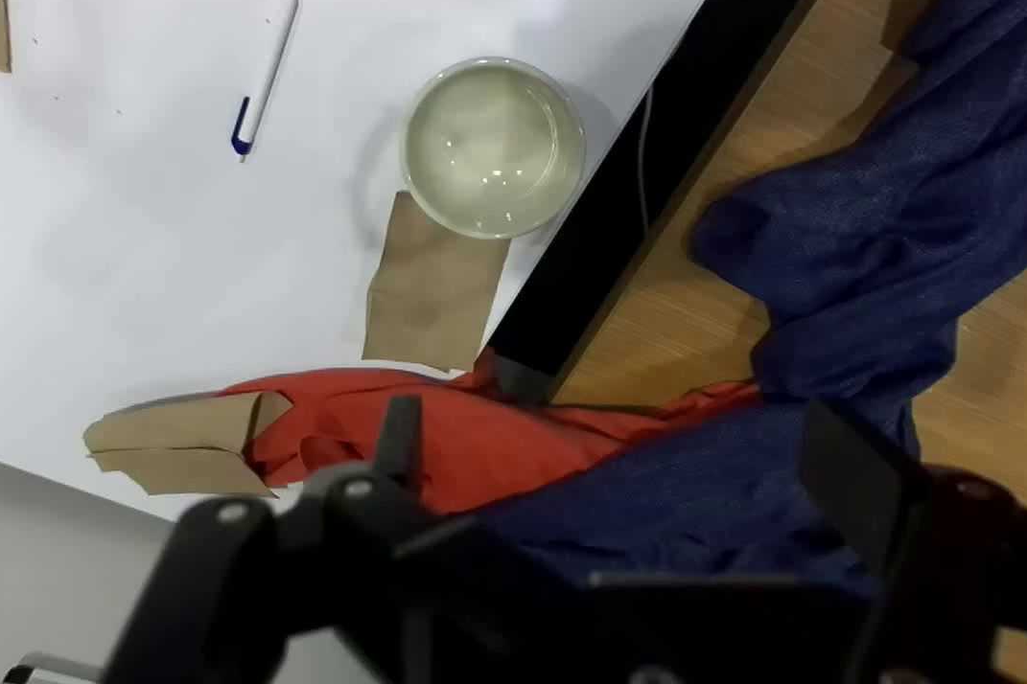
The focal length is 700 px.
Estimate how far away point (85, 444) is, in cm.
70.7
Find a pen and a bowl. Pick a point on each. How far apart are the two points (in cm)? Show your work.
Pen: at (256, 101), depth ≈ 53.8 cm
Bowl: at (495, 139), depth ≈ 54.7 cm
Difference across the image ≈ 18.4 cm
Depth difference = 54.7 − 53.8 = 0.9 cm
Distance = √(difference across the image² + depth difference²) = √(18.4² + 0.9²) = 18.4 cm
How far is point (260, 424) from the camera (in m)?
0.689
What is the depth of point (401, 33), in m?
0.508
